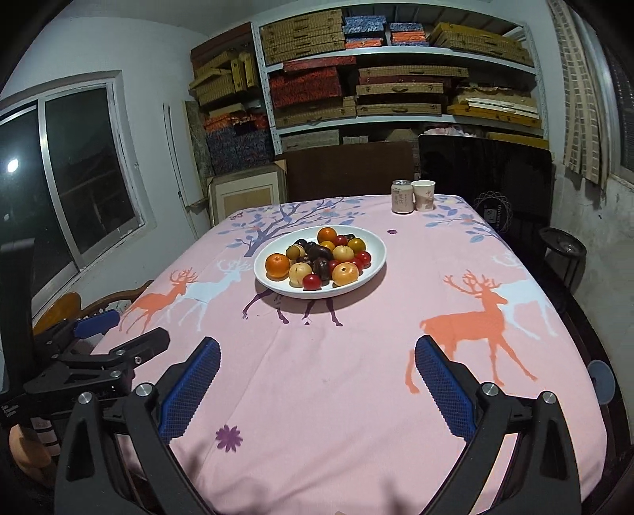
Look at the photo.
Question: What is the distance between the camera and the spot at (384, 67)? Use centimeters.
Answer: Approximately 109.3 cm

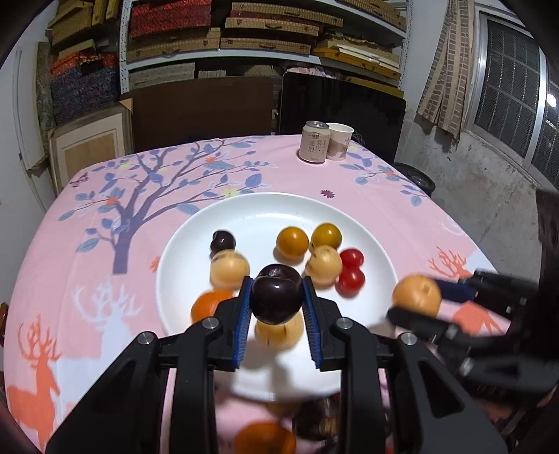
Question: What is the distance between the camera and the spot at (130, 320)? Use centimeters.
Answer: Approximately 17.6 cm

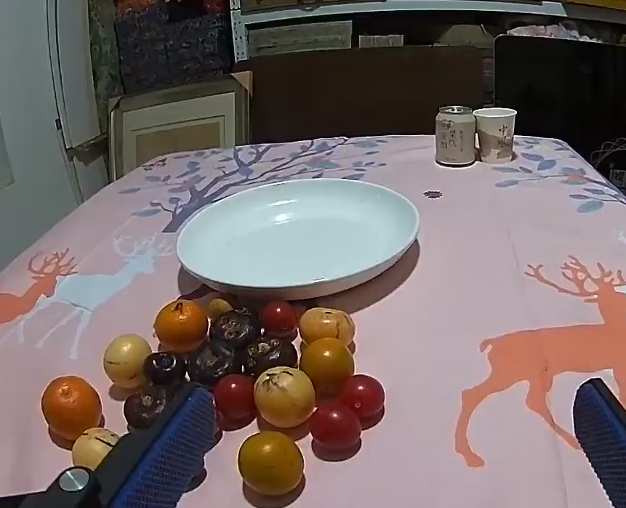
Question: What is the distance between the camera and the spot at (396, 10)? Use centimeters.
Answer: Approximately 136.1 cm

